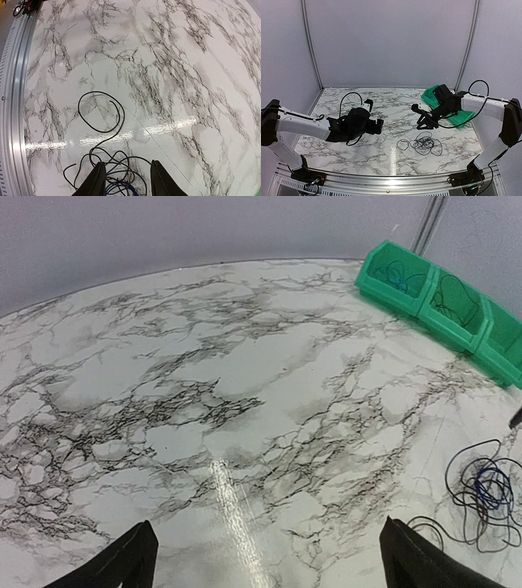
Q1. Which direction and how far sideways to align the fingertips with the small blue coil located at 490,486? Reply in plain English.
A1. 27.9 centimetres right, roughly.

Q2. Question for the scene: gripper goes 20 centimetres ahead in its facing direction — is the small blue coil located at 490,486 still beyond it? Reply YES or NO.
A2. NO.

